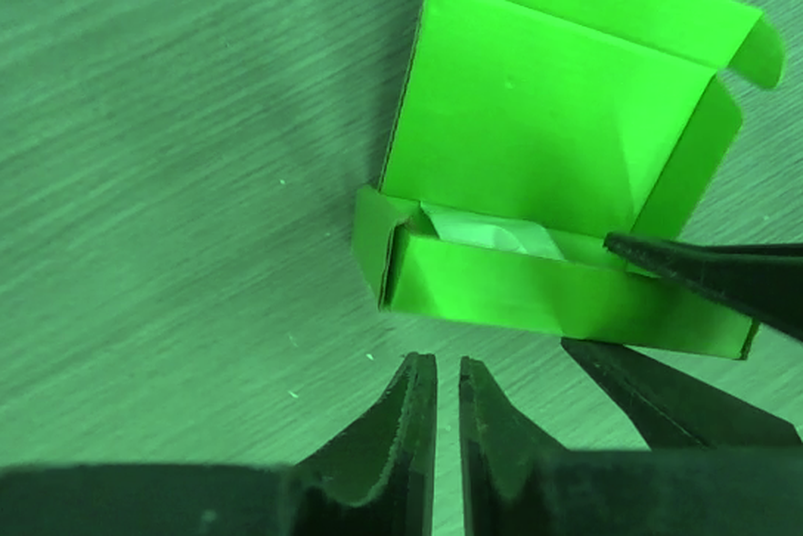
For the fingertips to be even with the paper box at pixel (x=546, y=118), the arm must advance 0.118 meters.
